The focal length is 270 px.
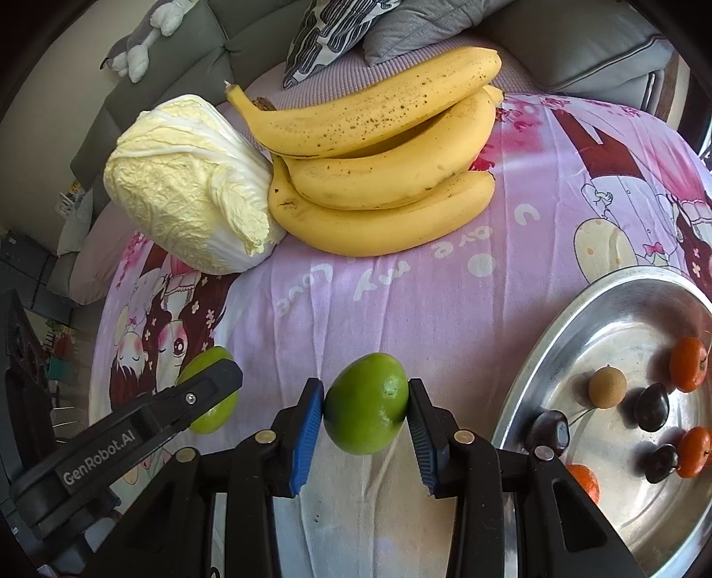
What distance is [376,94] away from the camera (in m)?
0.12

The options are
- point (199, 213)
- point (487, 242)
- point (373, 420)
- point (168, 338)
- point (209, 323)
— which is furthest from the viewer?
point (168, 338)

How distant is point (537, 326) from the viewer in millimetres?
141

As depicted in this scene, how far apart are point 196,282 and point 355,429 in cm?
26.8

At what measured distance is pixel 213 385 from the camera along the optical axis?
0.12 m

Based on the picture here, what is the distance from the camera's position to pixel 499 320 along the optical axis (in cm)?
15.2

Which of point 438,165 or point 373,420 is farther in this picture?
point 438,165

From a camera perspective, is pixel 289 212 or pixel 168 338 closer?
pixel 289 212

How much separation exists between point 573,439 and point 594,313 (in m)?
0.08

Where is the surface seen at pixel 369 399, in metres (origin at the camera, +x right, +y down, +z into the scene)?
(0.003, 0.034, 0.104)

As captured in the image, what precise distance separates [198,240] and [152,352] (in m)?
0.22

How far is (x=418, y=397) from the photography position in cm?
10.6

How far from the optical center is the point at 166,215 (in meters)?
0.13

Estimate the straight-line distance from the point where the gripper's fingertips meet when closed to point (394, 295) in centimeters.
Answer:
7.9

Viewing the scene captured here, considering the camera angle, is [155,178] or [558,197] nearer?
[155,178]

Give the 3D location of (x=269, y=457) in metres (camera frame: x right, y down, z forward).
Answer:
(-0.029, 0.045, 0.074)

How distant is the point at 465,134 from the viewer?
0.14m

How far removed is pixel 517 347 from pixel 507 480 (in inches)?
3.85

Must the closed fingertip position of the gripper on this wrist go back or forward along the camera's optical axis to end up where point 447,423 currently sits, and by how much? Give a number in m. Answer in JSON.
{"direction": "back", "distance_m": 0.040}

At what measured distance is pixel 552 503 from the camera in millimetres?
45

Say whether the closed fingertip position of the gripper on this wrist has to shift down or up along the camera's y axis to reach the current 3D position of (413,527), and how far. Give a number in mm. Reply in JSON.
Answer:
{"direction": "down", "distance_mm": 99}

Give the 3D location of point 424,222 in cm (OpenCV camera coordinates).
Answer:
(4.4, -6.3, 18.0)

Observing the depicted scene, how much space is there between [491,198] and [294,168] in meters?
0.15

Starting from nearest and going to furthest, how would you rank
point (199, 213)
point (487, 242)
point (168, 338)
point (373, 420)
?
point (373, 420) → point (199, 213) → point (487, 242) → point (168, 338)

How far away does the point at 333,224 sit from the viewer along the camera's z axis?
18.7 cm

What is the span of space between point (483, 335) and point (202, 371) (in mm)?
161

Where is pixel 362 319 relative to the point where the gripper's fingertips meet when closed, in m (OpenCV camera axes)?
(0.000, -0.032, 0.061)
